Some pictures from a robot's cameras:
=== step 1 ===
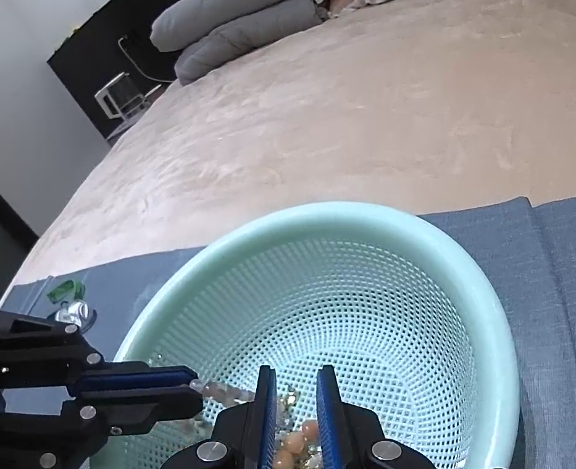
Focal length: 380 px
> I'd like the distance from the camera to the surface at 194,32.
122.2 centimetres
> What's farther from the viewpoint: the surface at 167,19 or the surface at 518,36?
the surface at 167,19
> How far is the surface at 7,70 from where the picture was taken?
159.0 centimetres
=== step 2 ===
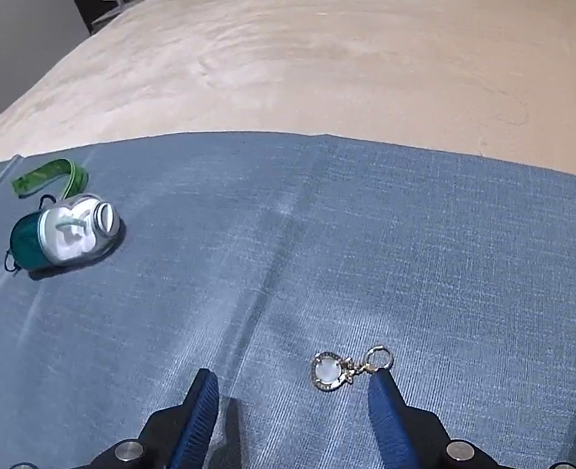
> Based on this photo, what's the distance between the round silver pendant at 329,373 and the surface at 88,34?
229.6 centimetres
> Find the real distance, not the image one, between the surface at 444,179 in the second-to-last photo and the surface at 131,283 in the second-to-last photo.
33.9 centimetres
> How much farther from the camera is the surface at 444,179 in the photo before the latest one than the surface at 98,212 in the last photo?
9.8 centimetres
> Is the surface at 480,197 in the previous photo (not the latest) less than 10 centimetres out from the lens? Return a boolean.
false
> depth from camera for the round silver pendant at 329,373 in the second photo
13.0 centimetres
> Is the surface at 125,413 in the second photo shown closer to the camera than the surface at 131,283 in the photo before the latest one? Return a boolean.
true
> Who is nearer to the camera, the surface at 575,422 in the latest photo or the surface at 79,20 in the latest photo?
the surface at 575,422 in the latest photo
